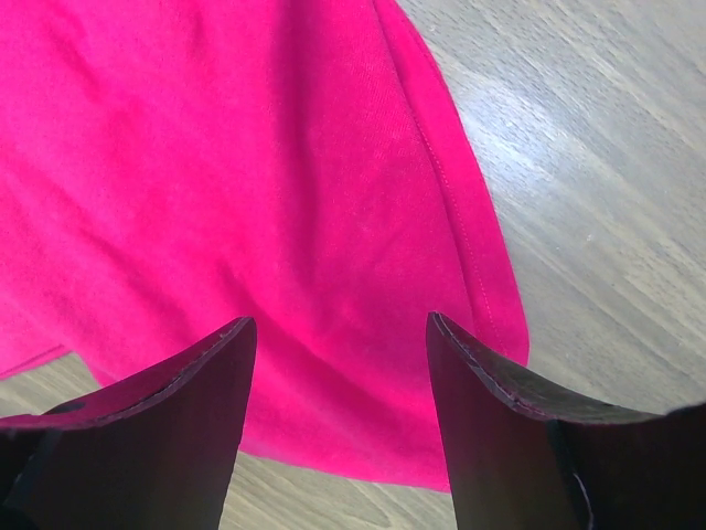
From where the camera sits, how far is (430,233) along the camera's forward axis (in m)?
0.178

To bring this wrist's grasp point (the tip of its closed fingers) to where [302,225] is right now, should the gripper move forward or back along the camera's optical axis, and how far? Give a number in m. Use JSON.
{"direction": "forward", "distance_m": 0.036}

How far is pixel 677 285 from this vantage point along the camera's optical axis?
0.588ft

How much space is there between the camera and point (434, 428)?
0.212 m

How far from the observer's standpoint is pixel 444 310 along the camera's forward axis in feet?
0.628

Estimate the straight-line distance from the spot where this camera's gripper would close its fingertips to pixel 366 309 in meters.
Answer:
0.048

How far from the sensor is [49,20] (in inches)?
6.86

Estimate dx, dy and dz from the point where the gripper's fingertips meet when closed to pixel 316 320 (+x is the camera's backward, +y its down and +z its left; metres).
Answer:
(-0.052, 0.005, 0.013)

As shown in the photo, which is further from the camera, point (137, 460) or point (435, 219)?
point (435, 219)

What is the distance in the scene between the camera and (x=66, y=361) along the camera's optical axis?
0.238 metres

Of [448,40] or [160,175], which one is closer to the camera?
[448,40]

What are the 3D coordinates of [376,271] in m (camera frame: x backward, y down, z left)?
(-0.189, 0.001, -0.009)

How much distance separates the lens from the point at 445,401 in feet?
0.395

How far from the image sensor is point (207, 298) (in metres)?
0.202

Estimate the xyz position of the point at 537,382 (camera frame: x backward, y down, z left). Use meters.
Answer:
(-0.087, 0.023, -0.036)

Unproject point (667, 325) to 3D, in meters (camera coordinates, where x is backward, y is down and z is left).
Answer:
(-0.185, 0.024, -0.134)

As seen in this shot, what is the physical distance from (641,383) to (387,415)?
11.7 cm

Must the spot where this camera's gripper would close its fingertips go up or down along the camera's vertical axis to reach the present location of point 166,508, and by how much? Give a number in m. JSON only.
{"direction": "down", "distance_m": 0.025}

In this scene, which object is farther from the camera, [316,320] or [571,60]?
[316,320]

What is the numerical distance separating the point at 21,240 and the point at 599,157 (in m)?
0.247

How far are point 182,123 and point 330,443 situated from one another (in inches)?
6.26

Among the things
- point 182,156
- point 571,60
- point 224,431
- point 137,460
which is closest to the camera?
point 137,460

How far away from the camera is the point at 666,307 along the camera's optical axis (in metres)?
0.183

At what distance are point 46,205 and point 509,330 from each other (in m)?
0.212

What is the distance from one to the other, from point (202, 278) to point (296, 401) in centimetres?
7.2

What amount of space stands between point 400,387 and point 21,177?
0.642 ft

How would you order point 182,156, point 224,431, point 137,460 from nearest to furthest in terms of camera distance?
point 137,460 → point 224,431 → point 182,156
